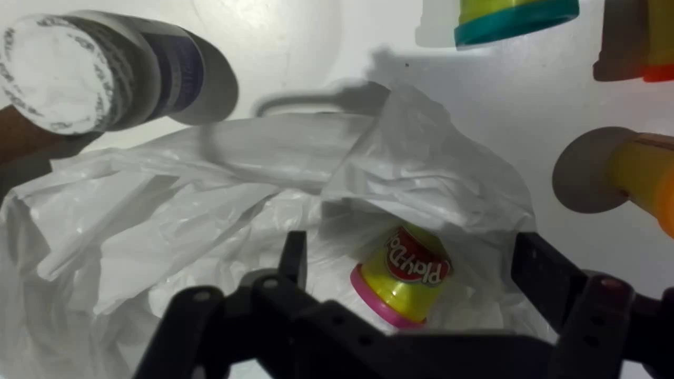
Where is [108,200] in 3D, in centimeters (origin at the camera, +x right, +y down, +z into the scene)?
(-10.7, 0.4, 18.0)

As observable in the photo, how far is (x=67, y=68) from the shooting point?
0.129 m

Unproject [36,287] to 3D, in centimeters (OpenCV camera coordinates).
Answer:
(-15.1, 4.7, 19.3)

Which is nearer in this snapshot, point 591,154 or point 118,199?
point 118,199

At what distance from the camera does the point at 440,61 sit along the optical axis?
206 millimetres

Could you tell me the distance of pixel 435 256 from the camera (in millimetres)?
201

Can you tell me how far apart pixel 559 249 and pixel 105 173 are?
0.257 m

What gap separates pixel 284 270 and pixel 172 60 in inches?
4.25

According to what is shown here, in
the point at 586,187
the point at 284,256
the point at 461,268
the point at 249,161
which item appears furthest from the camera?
the point at 586,187

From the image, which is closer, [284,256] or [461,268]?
[284,256]

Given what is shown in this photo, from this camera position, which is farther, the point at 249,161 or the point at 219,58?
the point at 219,58

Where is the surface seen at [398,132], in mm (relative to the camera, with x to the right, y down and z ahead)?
(26, -25, 164)

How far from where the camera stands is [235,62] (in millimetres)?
209

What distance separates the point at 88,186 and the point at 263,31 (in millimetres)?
114

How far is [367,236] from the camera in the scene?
23.4 centimetres

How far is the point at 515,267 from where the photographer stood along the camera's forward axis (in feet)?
0.522

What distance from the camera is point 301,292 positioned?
0.110m

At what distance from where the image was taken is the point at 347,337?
85 millimetres

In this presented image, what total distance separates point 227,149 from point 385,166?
0.069 metres

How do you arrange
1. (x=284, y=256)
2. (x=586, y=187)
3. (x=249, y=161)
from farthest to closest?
1. (x=586, y=187)
2. (x=249, y=161)
3. (x=284, y=256)

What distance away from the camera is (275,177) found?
0.169m

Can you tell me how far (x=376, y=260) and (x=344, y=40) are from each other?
0.120 metres

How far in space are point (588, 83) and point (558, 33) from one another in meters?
0.032
